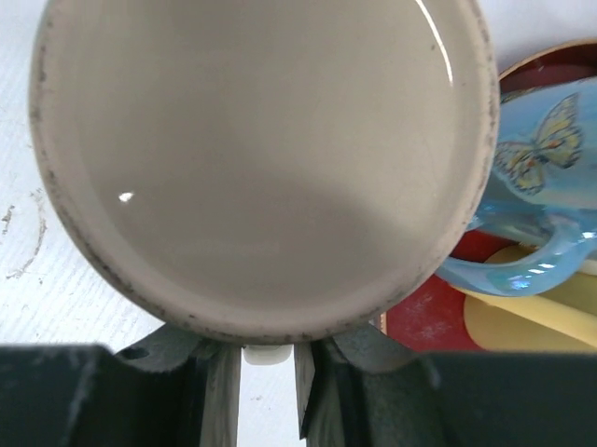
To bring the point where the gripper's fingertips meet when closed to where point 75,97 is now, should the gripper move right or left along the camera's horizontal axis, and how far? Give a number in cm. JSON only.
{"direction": "left", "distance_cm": 3.1}

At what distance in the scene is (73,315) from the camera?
7.92 inches

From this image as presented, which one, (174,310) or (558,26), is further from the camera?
(558,26)

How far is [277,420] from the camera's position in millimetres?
254

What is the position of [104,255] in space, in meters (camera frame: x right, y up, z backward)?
(-0.039, -0.006, -0.077)

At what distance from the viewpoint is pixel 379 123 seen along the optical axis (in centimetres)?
8.9

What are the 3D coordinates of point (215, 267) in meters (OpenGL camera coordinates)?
(-0.018, -0.009, -0.084)

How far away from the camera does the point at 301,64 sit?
87 mm

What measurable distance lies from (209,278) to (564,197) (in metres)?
0.161

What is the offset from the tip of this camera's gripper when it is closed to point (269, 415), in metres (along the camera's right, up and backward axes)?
(-0.006, -0.104, -0.102)

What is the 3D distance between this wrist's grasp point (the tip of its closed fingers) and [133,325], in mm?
108

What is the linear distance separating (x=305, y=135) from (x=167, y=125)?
0.097 ft

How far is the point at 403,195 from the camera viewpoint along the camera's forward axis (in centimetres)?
9.0

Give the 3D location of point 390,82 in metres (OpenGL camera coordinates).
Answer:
(0.020, 0.031, -0.089)

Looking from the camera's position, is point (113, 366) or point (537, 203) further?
point (537, 203)

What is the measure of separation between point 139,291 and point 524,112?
0.659 ft

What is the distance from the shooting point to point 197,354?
0.069 m

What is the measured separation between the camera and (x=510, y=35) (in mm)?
263

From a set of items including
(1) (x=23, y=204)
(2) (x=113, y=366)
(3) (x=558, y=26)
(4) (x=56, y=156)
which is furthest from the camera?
(3) (x=558, y=26)

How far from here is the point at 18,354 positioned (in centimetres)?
3.1

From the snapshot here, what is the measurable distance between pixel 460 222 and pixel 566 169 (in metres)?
0.114

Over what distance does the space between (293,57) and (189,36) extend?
0.073 ft

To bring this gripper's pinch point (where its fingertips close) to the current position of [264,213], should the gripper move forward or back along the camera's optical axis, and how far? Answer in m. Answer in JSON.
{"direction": "back", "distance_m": 0.062}

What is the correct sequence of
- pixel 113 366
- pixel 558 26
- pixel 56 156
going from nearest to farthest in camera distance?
pixel 113 366, pixel 56 156, pixel 558 26

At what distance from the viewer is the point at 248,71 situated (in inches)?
3.35

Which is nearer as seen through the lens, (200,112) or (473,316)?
(200,112)

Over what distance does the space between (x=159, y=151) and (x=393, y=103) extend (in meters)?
0.052
